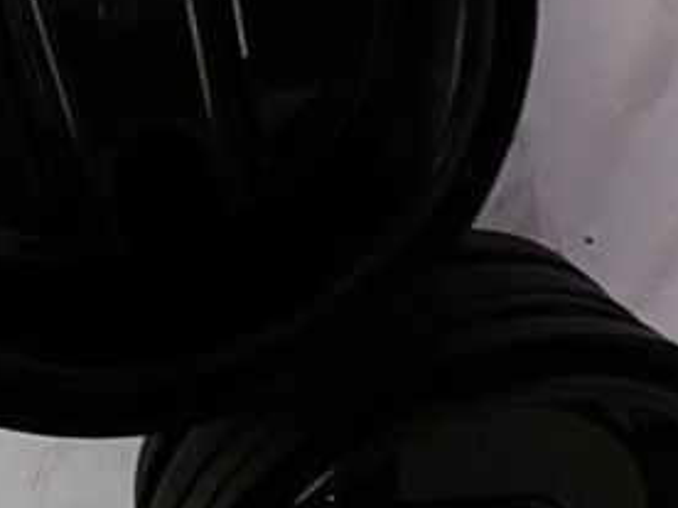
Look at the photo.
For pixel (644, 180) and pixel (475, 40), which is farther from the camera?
Pixel (644, 180)
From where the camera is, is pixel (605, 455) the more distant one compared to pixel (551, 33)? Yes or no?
No
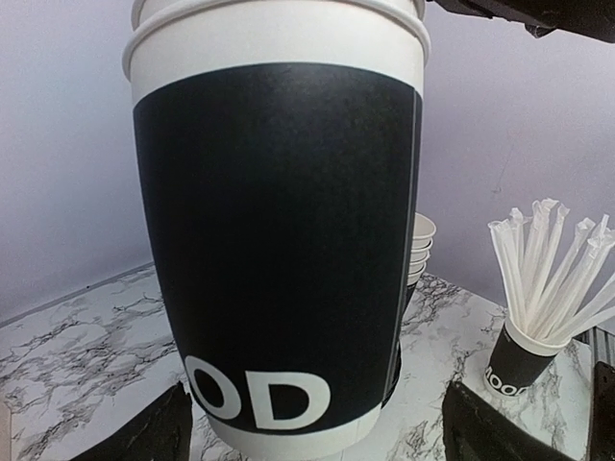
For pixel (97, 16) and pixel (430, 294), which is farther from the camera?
Pixel (430, 294)
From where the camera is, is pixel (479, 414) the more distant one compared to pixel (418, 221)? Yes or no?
No
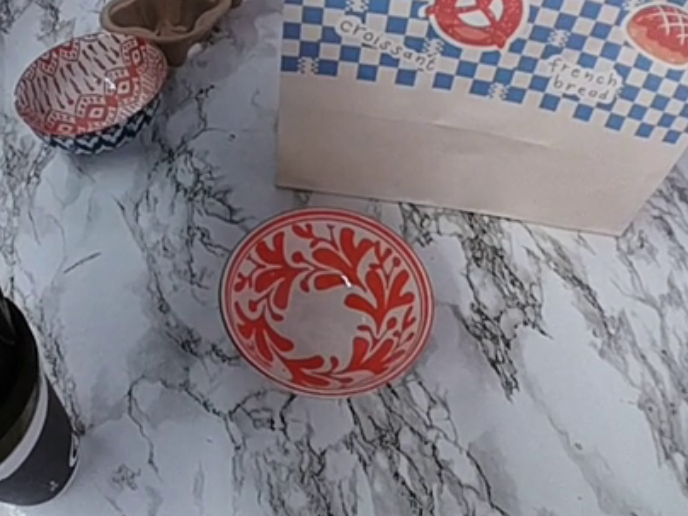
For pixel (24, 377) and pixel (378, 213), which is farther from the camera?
Pixel (378, 213)
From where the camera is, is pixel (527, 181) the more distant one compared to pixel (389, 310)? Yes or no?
Yes
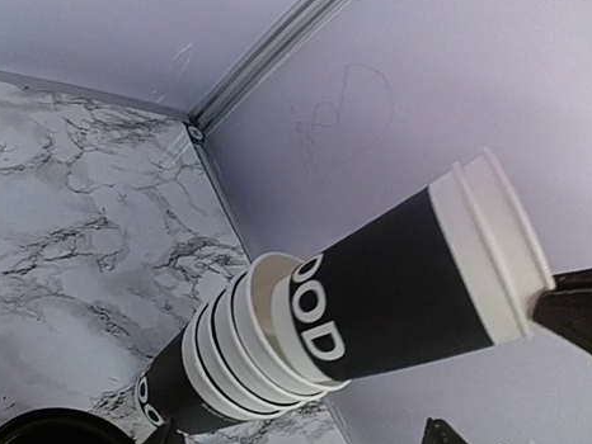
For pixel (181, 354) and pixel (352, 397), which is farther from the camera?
Pixel (352, 397)
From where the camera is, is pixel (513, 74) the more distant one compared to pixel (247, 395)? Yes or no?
Yes
